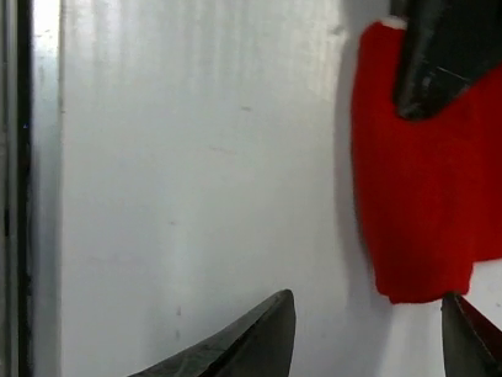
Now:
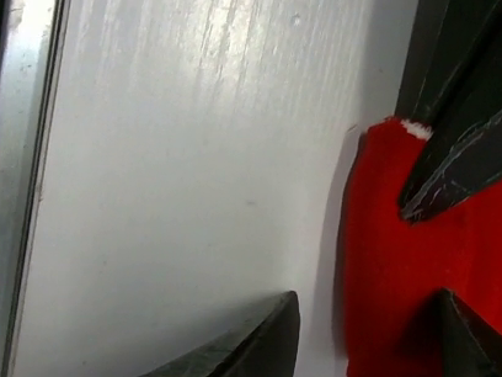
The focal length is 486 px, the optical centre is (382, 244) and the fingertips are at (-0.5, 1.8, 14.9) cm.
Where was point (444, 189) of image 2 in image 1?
[434, 77]
